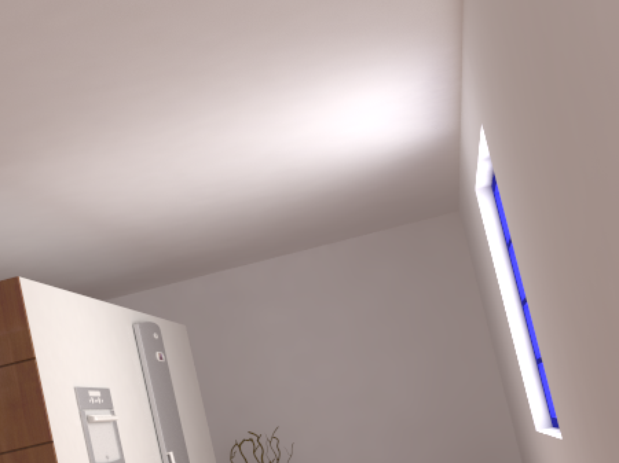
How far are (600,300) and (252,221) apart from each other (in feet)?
18.1

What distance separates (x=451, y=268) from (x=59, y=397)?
497 centimetres

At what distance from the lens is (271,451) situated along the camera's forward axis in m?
10.1

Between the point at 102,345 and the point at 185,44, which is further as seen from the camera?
the point at 102,345

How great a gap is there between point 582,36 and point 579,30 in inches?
0.8

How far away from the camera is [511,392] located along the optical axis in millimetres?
8831

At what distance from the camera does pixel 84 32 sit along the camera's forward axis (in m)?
4.26

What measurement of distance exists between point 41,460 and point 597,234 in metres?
3.44

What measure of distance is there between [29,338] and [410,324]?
16.4ft

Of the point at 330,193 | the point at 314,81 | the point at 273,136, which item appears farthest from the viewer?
the point at 330,193

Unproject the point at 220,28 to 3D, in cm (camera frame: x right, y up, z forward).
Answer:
(-33, 75, 457)

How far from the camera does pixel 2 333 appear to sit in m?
5.65

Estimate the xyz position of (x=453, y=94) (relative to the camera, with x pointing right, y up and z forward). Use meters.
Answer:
(0.73, 0.70, 6.37)

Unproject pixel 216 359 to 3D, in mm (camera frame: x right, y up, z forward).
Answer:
(-788, -1086, 10288)

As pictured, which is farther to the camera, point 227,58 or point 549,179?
point 227,58

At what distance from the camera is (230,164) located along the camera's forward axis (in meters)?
6.69

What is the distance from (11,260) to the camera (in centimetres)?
781

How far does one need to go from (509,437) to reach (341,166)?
352 centimetres

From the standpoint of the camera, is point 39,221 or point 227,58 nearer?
point 227,58

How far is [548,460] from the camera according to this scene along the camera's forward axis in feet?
21.6

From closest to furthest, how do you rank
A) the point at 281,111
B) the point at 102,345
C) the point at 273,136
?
1. the point at 281,111
2. the point at 273,136
3. the point at 102,345

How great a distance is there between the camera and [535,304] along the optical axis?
16.4 feet

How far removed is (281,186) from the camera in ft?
24.8
